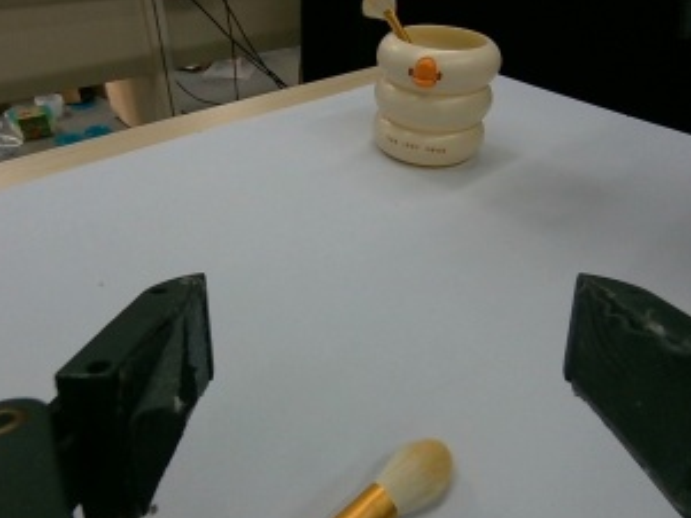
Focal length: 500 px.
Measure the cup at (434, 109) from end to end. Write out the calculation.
Physical size ~ 13.0 cm
Edges: (431, 166), (440, 26)
Apparent size = sqrt((440 - 431)**2 + (166 - 26)**2) = 140 px
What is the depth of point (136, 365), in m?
0.070
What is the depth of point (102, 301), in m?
0.299
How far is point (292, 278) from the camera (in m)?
0.322
